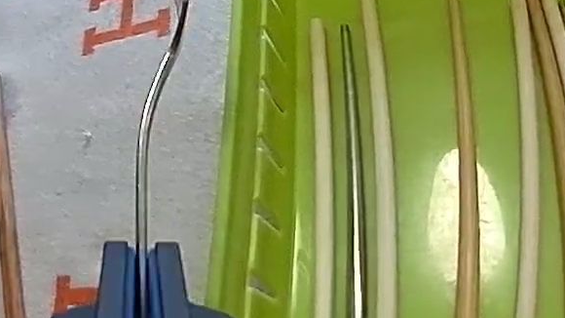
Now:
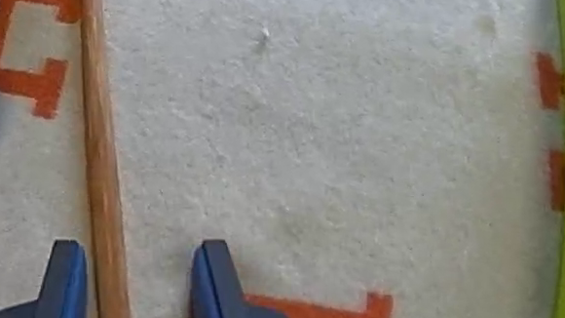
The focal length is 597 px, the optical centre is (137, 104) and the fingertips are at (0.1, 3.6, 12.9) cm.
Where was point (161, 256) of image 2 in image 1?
[40, 280]
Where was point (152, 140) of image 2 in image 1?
[32, 215]
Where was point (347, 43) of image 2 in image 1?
[133, 123]
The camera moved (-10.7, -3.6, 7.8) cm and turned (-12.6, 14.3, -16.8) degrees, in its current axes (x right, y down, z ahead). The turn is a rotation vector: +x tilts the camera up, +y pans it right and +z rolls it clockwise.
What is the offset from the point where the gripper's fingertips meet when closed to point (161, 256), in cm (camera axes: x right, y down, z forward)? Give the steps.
Match in image 1: (40, 280)
Lens distortion: small
With the camera's turn undone = (40, 280) rotated by (12.6, -14.3, 16.8) degrees = (-146, 95)
Parallax in x = -146 − 161 = -307 px
Pixels from centre = -146 − 137 = -283 px
Depth = (focal length × move right − pixels from centre × move ahead) ÷ parallax = (597 × (-10.7) − (-283) × 7.8) ÷ (-307) = (-6387.9 − (-2207.4)) ÷ (-307) = -4180.5 ÷ (-307) = 13.6 cm
Right of the camera = (x − centre x) × depth ÷ focal length = (161 − 137) × 13.6 ÷ 597 = 0.5 cm
Down from the camera = (y − centre y) × depth ÷ focal length = (256 − 104) × 13.6 ÷ 597 = 3.5 cm
From the fingertips = (right, down, depth) − fingertips = (0.5, 3.5, 13.6) − (0.1, 3.6, 12.9) = (0.4, -0.1, 0.7) cm
Would closing now pinch that exact spot? maybe
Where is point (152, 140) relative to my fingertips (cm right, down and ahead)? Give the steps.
Match in image 1: (32, 215)
Lens distortion: small
With the camera's turn undone = (32, 215) rotated by (12.6, -14.3, 16.8) degrees = (-139, 27)
Parallax in x = -139 − 152 = -291 px
Pixels from centre = -139 − 137 = -276 px
Depth = (focal length × move right − pixels from centre × move ahead) ÷ parallax = (597 × (-10.7) − (-276) × 7.8) ÷ (-291) = (-6387.9 − (-2152.8)) ÷ (-291) = -4235.1 ÷ (-291) = 14.6 cm
Right of the camera = (x − centre x) × depth ÷ focal length = (152 − 137) × 14.6 ÷ 597 = 0.4 cm
Down from the camera = (y − centre y) × depth ÷ focal length = (140 − 104) × 14.6 ÷ 597 = 0.9 cm
From the fingertips = (right, down, depth) − fingertips = (0.4, 0.9, 14.6) − (0.1, 3.6, 12.9) = (0.3, -2.7, 1.7) cm
Would closing now pinch that exact spot? no
